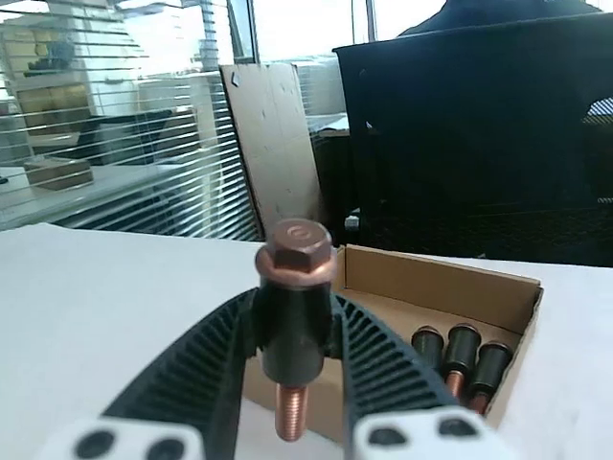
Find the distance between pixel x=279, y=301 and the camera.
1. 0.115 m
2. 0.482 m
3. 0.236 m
1.

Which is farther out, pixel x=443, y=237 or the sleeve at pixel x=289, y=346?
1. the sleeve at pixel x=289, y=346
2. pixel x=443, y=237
2.

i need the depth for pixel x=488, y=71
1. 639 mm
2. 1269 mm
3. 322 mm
1.

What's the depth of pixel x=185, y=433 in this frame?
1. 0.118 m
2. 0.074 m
2.

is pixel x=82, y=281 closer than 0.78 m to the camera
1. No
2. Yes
2.

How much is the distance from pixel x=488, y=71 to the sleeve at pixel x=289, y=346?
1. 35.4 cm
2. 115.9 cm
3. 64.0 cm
3.

